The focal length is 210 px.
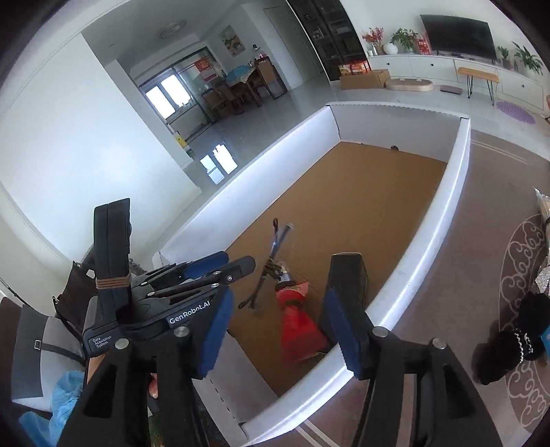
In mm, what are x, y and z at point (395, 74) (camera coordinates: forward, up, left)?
(1778, 2038, -1483)

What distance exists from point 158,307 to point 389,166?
16.10 inches

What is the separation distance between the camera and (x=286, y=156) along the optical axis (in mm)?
403

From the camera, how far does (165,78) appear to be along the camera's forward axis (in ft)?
11.000

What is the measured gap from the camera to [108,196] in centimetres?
137.0

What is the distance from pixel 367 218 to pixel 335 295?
0.233 m

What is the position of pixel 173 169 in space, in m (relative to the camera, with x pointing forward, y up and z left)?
(1.683, 0.602, 0.951)

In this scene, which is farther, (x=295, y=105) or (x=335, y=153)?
(x=295, y=105)

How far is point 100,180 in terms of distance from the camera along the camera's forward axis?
1.263m

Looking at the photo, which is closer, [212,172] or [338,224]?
[338,224]

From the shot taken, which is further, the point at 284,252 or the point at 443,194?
the point at 284,252

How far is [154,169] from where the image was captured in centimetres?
155.5

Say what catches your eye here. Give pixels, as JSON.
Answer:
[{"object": "patterned rug", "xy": [516, 309]}, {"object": "glasses", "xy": [272, 265]}]

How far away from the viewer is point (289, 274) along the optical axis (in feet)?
0.970

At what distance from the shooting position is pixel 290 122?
225.6 centimetres

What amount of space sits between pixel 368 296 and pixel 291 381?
5.32 inches

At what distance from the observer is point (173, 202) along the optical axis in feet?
6.028

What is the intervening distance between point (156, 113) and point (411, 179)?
10.774ft
